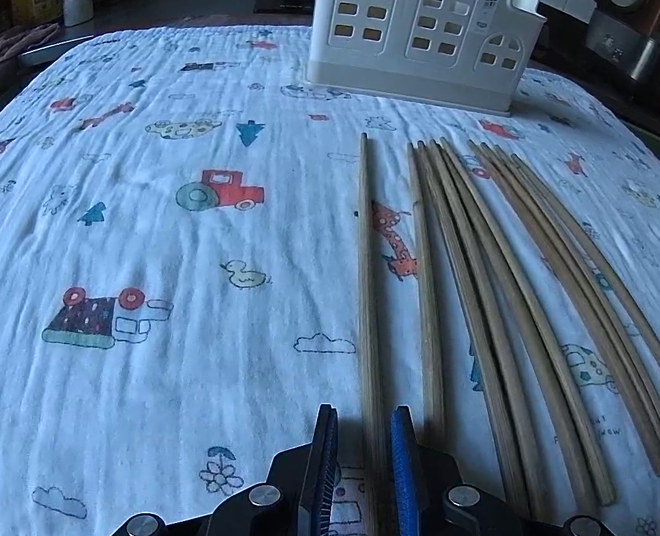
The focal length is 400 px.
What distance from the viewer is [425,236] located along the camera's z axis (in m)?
0.186

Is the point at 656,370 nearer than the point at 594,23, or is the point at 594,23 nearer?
the point at 656,370

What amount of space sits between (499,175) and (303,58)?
236 millimetres

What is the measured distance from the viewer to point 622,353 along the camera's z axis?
0.504ft

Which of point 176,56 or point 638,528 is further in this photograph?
point 176,56

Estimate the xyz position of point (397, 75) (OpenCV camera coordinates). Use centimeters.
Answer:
(5.2, -16.1, 30.3)

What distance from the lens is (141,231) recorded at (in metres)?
0.174

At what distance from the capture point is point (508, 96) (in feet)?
1.053

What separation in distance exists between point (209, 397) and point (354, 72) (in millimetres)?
276

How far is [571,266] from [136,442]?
0.714 ft

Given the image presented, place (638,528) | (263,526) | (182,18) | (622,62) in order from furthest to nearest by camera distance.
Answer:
(622,62)
(182,18)
(638,528)
(263,526)

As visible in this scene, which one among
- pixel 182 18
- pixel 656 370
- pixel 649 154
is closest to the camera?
pixel 656 370

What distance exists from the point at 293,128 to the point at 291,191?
0.069 meters

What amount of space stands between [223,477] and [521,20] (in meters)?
0.368

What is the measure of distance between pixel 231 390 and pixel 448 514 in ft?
0.280

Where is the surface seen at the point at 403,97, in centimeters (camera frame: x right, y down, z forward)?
(5.8, -14.6, 31.4)

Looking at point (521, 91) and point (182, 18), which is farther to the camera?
point (182, 18)

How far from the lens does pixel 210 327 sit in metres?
0.144

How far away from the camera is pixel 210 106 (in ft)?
0.886

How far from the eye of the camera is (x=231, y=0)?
2.118ft

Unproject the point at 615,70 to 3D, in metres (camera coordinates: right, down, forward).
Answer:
(0.726, -0.558, 0.766)

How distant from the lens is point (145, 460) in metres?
0.107

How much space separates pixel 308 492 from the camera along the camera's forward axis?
0.071 m
